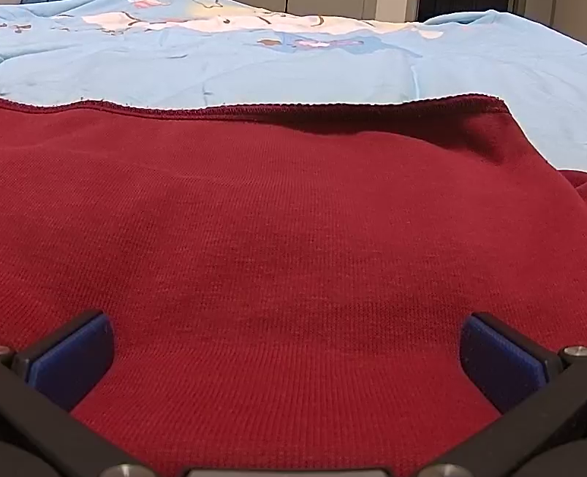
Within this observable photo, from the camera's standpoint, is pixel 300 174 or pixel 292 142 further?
pixel 292 142

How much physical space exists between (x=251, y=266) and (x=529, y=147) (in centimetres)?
18.3

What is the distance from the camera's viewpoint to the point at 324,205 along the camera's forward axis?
0.664 ft

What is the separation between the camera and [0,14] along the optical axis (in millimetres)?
1080

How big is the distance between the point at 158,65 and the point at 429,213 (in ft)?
1.40

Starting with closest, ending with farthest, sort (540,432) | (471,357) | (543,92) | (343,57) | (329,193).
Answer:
1. (540,432)
2. (471,357)
3. (329,193)
4. (543,92)
5. (343,57)

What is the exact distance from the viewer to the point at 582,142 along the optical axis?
1.263 feet

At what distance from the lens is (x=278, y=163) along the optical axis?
24.3 centimetres

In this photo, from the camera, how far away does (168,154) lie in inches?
9.65

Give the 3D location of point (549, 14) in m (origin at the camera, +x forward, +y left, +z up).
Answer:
(3.005, -1.668, 1.411)

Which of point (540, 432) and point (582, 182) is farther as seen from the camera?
point (582, 182)

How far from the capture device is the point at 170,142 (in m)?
0.26

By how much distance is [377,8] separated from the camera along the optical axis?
2654 millimetres

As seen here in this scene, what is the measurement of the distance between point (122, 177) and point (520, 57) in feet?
2.47

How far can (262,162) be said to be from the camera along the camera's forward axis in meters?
0.24

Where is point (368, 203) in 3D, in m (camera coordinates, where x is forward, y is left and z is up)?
(0.211, -0.029, 0.014)

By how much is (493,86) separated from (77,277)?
51.0 centimetres

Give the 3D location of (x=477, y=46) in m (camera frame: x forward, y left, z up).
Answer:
(0.901, -0.337, 0.344)

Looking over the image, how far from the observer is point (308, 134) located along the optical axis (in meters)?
0.29

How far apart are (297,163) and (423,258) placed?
0.294ft

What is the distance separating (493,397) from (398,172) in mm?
148

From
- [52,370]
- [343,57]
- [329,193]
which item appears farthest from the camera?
[343,57]

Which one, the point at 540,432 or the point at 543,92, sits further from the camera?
the point at 543,92
